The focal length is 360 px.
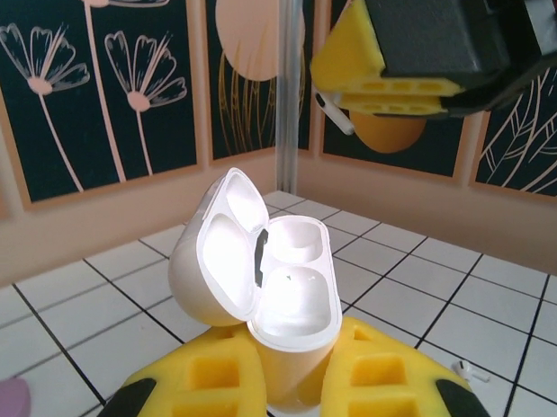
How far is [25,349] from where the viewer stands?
407 millimetres

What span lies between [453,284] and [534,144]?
290 millimetres

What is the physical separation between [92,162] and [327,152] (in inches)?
20.56

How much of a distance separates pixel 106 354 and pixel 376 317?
333 mm

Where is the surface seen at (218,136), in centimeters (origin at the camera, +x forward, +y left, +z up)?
(77.3, 13.0, 15.7)

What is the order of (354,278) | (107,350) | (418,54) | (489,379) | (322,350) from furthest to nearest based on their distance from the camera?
(354,278) → (107,350) → (489,379) → (418,54) → (322,350)

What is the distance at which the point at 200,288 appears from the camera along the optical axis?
0.224ft

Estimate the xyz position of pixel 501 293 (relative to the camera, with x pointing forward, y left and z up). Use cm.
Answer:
(52.3, -33.3, -12.7)

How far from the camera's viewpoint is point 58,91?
52.1 cm

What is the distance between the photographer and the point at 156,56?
24.46 inches

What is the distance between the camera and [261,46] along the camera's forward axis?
80.4 centimetres

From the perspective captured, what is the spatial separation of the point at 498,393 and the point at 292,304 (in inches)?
15.40

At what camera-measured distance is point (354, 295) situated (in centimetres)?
51.6

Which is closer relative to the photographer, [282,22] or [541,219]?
[541,219]

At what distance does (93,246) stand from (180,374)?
24.86 inches

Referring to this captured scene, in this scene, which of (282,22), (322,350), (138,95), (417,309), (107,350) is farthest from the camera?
(282,22)

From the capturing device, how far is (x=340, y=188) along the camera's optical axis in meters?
0.877

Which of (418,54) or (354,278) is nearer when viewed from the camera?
(418,54)

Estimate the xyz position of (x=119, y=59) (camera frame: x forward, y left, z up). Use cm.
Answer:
(57.5, 25.8, 24.1)

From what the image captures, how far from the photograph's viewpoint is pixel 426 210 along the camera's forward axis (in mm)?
750

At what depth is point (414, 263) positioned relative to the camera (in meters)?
0.601

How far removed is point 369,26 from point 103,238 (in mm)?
609

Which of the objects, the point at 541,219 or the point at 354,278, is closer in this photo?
the point at 354,278
